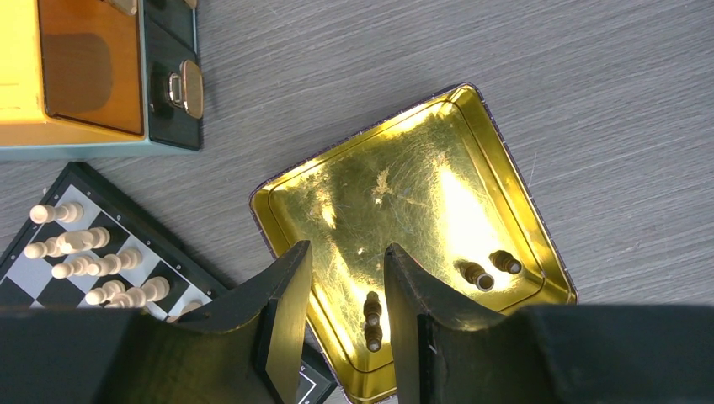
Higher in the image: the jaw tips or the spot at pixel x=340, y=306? The jaw tips
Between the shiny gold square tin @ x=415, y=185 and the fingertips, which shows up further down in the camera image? The fingertips
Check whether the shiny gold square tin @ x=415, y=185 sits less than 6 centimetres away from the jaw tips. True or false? False
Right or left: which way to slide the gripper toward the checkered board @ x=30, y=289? left
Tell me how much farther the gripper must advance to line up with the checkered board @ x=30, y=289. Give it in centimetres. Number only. 5.6
